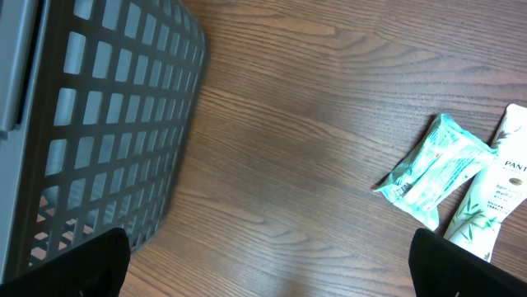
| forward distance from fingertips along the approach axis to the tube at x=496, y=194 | 17 centimetres. |
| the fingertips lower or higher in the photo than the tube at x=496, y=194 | Lower. |
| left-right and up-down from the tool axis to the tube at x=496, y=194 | Right 26 centimetres, down 10 centimetres. |
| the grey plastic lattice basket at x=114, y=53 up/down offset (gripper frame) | Up 5 centimetres. |
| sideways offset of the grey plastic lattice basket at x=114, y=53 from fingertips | Left 11 centimetres. |
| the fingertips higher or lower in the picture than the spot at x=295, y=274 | Higher. |
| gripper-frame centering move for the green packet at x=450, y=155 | Right 21 centimetres, down 7 centimetres. |
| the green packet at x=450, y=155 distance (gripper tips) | 30 centimetres. |
